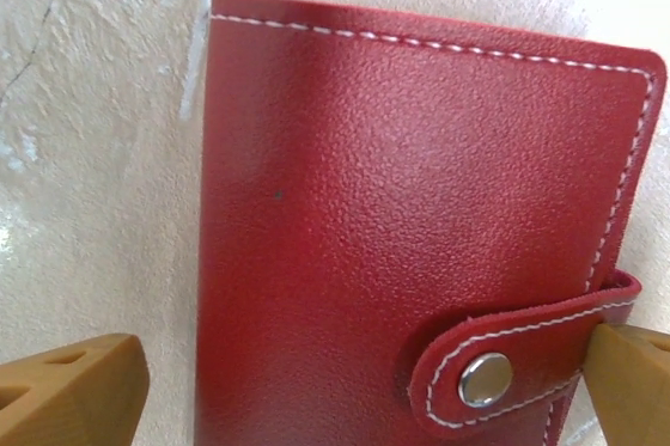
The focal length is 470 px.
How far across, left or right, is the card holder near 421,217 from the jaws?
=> Right: 0.9 cm.
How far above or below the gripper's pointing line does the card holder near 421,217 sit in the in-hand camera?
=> Up: 3.6 cm.
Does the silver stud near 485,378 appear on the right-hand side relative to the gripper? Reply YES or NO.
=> YES.
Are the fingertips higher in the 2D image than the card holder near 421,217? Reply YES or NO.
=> NO.
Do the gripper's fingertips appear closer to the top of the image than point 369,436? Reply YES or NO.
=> YES.
